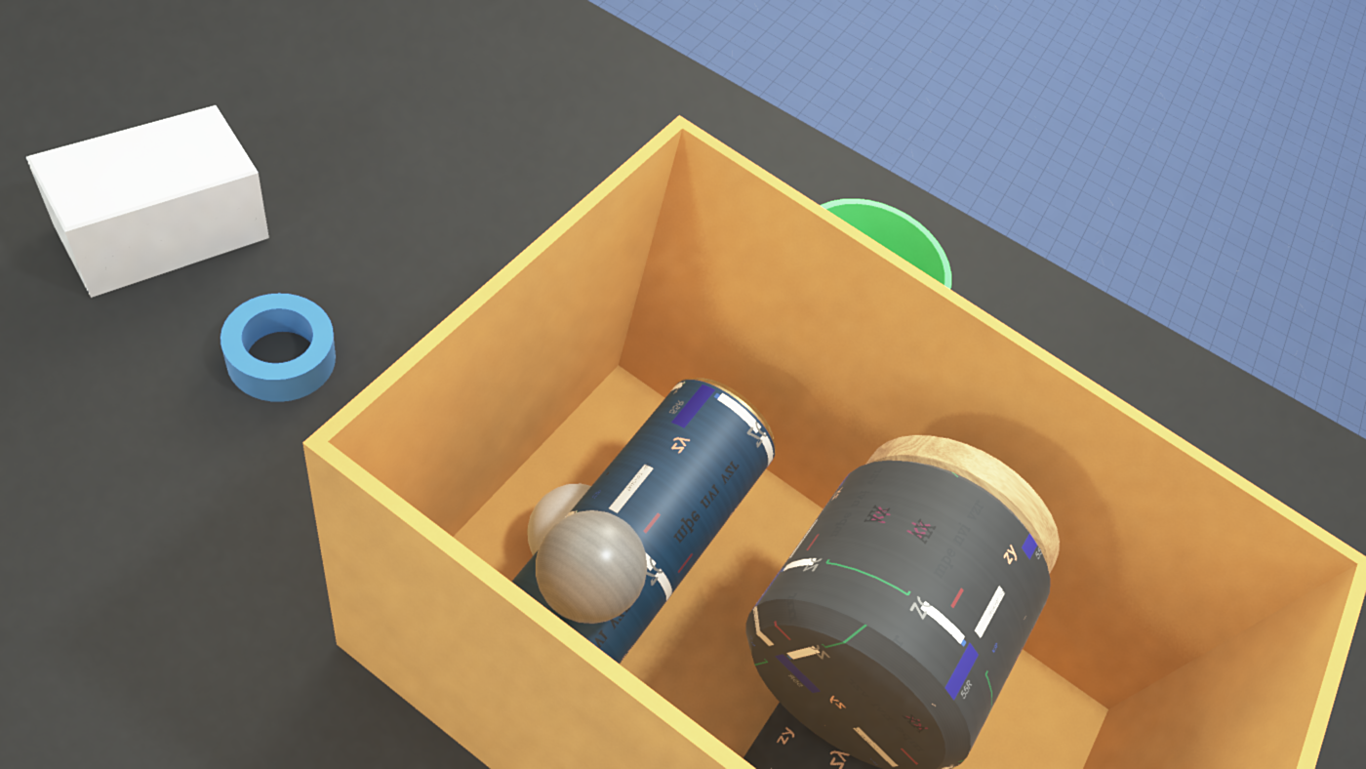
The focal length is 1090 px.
Let me know the depth of the jar seen at (907, 603).
(A) 75 cm
(B) 35 cm
B
Tell me the distance from the camera to point (757, 724).
(A) 33 cm
(B) 23 cm
(C) 48 cm
C
How far is the ball seen at (590, 567) from where the picture was taken?
(A) 54 cm
(B) 79 cm
(C) 25 cm
(D) 37 cm
D
Check: point (1283, 156) nearer than 96 cm to camera?
(A) Yes
(B) No
B
From the camera's point of view, is point (390, 432) or the block seen at (151, 198) farther away?
(A) point (390, 432)
(B) the block seen at (151, 198)
B
